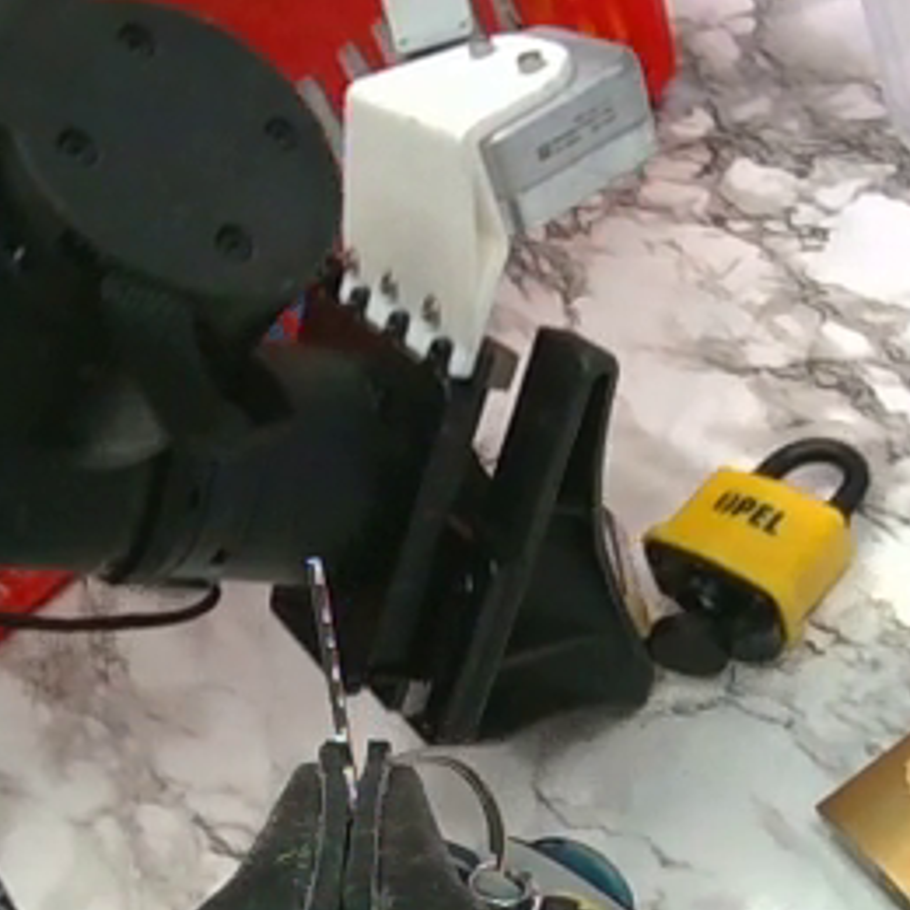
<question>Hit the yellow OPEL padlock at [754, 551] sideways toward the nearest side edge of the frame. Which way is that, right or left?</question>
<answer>Right.</answer>
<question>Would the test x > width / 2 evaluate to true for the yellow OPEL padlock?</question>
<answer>Yes.</answer>
